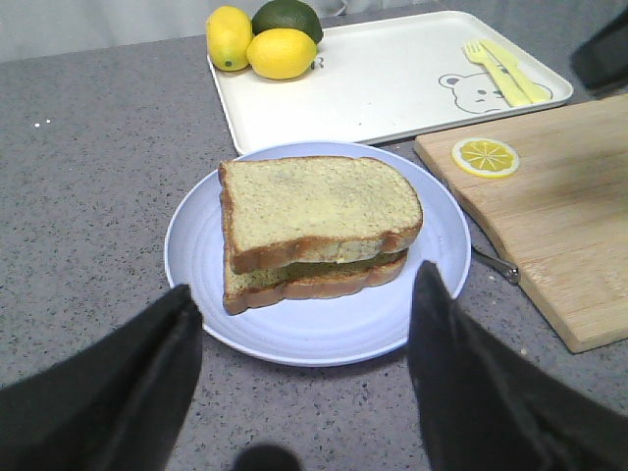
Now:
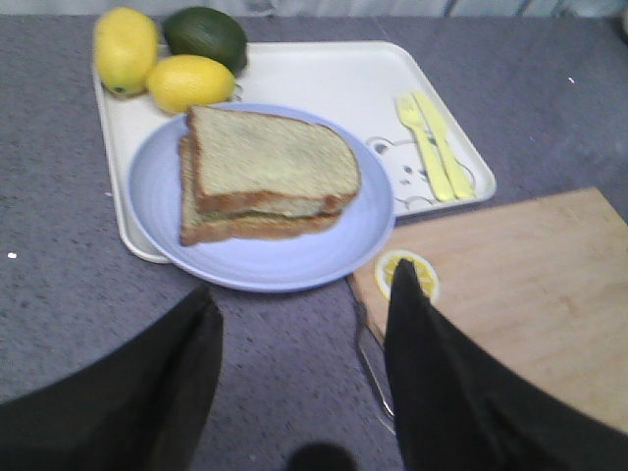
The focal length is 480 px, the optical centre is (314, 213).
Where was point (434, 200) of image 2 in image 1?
[510, 108]
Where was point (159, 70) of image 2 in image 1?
[255, 42]
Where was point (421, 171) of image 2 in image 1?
[495, 91]
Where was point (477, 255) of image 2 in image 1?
[558, 137]
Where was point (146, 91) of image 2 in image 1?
[248, 66]
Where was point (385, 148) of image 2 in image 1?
[456, 80]
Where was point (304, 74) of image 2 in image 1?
[377, 44]
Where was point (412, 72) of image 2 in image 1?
[478, 28]
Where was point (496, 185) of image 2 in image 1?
[576, 95]
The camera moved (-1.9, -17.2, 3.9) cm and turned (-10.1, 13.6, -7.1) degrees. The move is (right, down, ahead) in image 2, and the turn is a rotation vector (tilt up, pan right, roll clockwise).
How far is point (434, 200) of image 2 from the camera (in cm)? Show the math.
In image 1: (510, 108)
Lens distortion: small
With the camera's turn undone = (510, 108) rotated by (10.1, -13.6, 7.1) degrees = (409, 44)
Shift in y = 44 - 200 = -156 px
Pixels from centre = 44 - 213 = -169 px
Depth = (focal length * move down - pixels from centre * move ahead) / shift = (480 * (-17.2) - (-169) * 3.9) / (-156) = (-8256 - (-659.1)) / (-156) = -7596.9 / (-156) = 48.7 cm
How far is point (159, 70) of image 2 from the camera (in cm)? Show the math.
In image 1: (255, 42)
Lens distortion: small
With the camera's turn undone = (255, 42) rotated by (10.1, -13.6, 7.1) degrees = (154, -89)
Shift in y = -89 - 70 = -159 px
Pixels from centre = -89 - 213 = -302 px
Depth = (focal length * move down - pixels from centre * move ahead) / shift = (480 * (-17.2) - (-302) * 3.9) / (-159) = (-8256 - (-1177.8)) / (-159) = -7078.2 / (-159) = 44.5 cm
